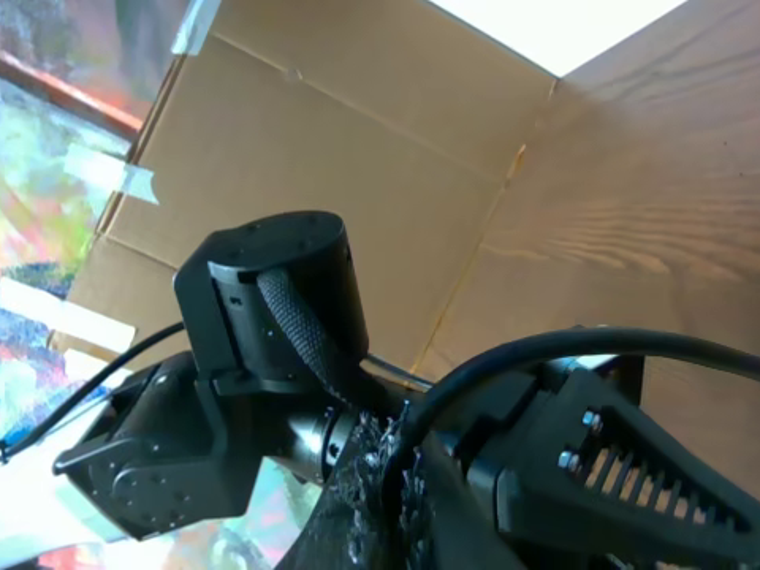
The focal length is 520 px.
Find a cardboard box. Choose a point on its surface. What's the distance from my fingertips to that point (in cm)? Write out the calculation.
Where the fingertips would meet: pixel (378, 471), depth ~ 9.5 cm
Cardboard box: pixel (347, 108), depth ~ 88.4 cm
Ahead = object depth - fingertip depth = 88.4 - 9.5 = 78.9 cm
Right of the fingertips ~ -5.6 cm
Down from the fingertips ~ -33.4 cm
Distance = sqrt(ahead**2 + right**2 + down**2) = sqrt(78.9**2 + (-5.6)**2 + (-33.4)**2) = 85.9 cm
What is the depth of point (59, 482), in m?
0.21
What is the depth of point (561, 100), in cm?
87.0
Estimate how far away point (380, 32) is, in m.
0.88
